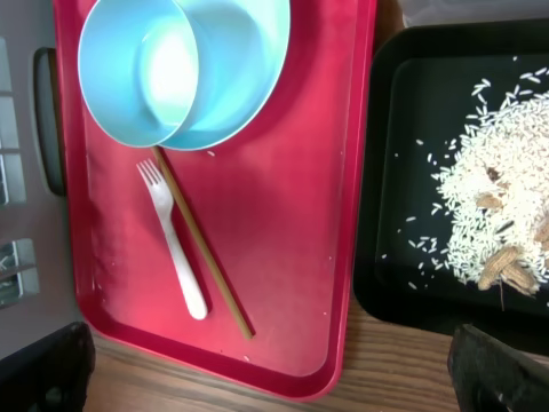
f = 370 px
Guess how far the point at x=397, y=123 is from the lens.
A) 26 cm B) 4 cm C) 14 cm D) 8 cm
A)
I want to know how far the pale blue plate at x=246, y=62 is from the camera.
A) 19 cm B) 29 cm
B)
In terms of distance from the camera, does the chopsticks at x=208, y=258 exceed the point at x=212, y=64?
A) Yes B) No
A)
closest to cam between the pale blue bowl at x=143, y=62 and the point at x=540, y=128?
A) the point at x=540, y=128 B) the pale blue bowl at x=143, y=62
A)
Could you check if the point at x=60, y=161 is closer to the camera than 23 cm?
A) Yes B) No
B)
Camera-to-white fork at x=174, y=245 range?
A) 77 cm B) 369 cm C) 35 cm D) 168 cm
C)
